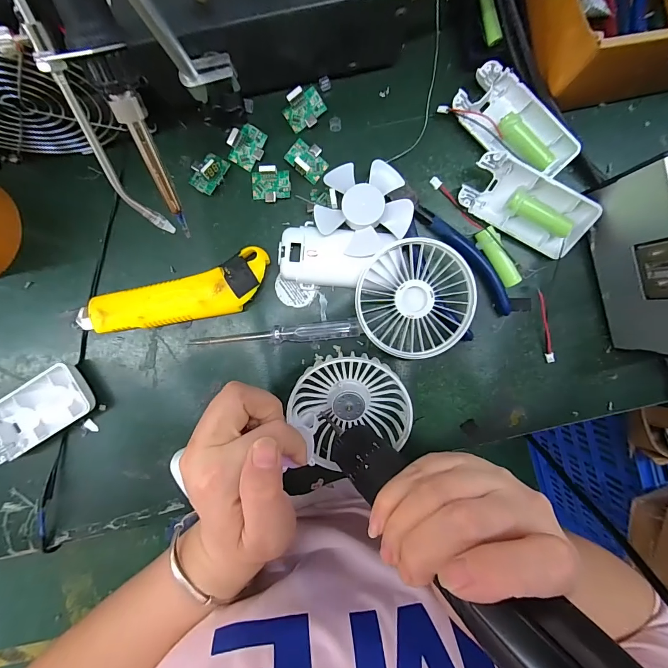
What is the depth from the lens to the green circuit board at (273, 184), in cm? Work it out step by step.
Edges: (251, 183), (291, 183)
Actual span across the line of sight: about 3.1 cm
Apparent span = 291 - 251 = 40 px
Focal length: about 360 px
Distance from the camera = focal length * actual span / apparent span = 360 * 3.1 / 40 = 27.9 cm
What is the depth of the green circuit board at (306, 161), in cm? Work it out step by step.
Edges: (291, 145), (324, 174)
Actual span across the line of sight: about 3.3 cm
Apparent span = sqrt((324 - 291)^2 + (174 - 145)^2) = 44 px
Distance from the camera = focal length * actual span / apparent span = 360 * 3.3 / 44 = 27.0 cm
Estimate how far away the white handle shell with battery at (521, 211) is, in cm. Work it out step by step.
Edges: (477, 162), (591, 227)
Actual span across the line of sight: about 9.8 cm
Apparent span = sqrt((591 - 477)^2 + (227 - 162)^2) = 131 px
Distance from the camera = focal length * actual span / apparent span = 360 * 9.8 / 131 = 26.9 cm
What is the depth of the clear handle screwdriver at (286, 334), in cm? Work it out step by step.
Edges: (190, 345), (360, 326)
Actual span across the line of sight: about 13.5 cm
Apparent span = sqrt((360 - 190)^2 + (345 - 326)^2) = 171 px
Distance from the camera = focal length * actual span / apparent span = 360 * 13.5 / 171 = 28.4 cm
